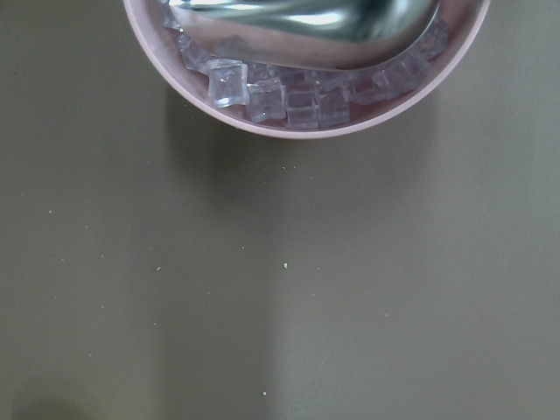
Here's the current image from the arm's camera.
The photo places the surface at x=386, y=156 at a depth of 30.2 cm.
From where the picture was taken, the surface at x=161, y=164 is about 31.2 cm away.
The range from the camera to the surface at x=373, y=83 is 24.3 cm.
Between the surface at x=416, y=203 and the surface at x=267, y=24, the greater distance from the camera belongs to the surface at x=416, y=203.
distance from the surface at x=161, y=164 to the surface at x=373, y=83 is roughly 16.8 cm
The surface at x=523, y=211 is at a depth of 29.6 cm.
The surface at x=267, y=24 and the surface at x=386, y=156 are 13.5 cm apart.
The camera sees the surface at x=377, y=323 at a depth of 30.2 cm.
